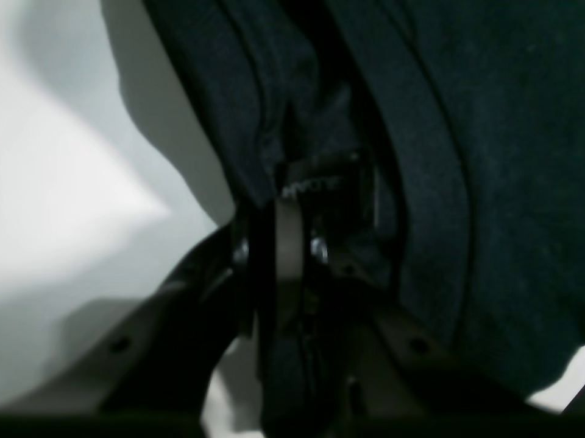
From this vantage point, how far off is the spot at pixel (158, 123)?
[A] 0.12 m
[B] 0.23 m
A
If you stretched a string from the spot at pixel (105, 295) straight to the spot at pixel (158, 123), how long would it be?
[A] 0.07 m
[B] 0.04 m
A
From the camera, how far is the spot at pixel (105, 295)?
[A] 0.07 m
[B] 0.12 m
B
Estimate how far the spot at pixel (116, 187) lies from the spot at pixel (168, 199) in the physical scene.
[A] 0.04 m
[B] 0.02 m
B
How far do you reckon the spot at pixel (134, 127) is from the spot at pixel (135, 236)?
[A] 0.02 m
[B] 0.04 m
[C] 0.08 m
B
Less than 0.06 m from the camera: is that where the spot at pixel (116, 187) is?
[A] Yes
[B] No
B
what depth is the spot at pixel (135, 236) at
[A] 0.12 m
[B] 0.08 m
A
